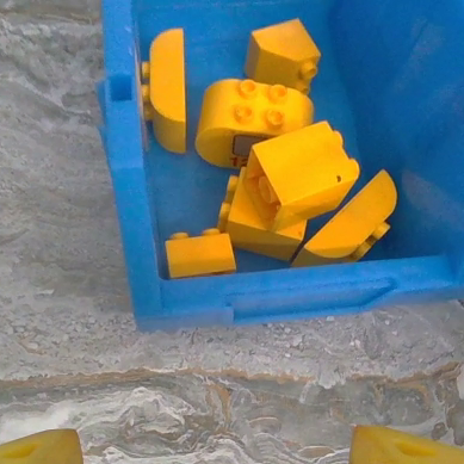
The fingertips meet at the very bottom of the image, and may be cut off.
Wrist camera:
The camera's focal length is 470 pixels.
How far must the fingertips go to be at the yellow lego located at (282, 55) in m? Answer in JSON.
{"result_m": 0.240}
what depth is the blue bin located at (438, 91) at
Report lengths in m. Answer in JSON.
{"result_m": 0.203}
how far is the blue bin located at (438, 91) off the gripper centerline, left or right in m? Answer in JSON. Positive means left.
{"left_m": -0.098}
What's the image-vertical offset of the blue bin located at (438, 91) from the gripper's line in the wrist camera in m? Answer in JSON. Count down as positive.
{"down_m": -0.058}
